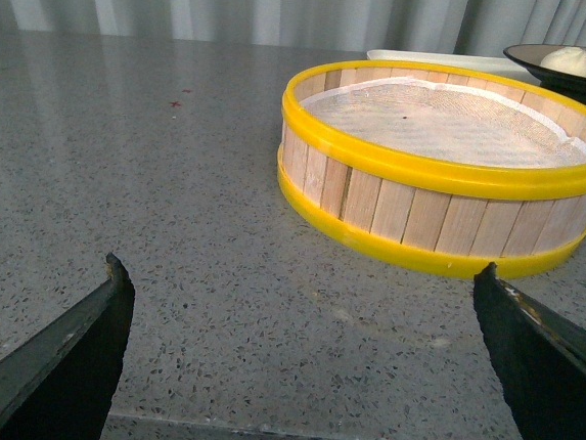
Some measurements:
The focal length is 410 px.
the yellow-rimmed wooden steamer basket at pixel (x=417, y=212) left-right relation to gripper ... Right.
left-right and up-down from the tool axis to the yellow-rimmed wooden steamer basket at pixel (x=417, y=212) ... 2.7 in to the right; 1.7 in down.
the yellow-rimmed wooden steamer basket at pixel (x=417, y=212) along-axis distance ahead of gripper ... 3.9 in.
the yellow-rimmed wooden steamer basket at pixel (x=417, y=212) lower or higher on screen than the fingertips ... Higher.
